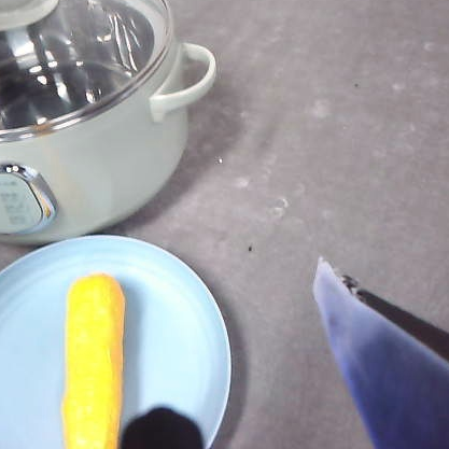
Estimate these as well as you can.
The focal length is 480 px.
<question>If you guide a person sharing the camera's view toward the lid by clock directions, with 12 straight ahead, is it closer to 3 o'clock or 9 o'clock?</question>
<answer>9 o'clock</answer>
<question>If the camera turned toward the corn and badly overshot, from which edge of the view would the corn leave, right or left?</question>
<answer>right</answer>
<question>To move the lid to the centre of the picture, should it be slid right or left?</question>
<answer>right</answer>
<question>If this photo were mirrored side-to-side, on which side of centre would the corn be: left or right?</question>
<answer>right</answer>
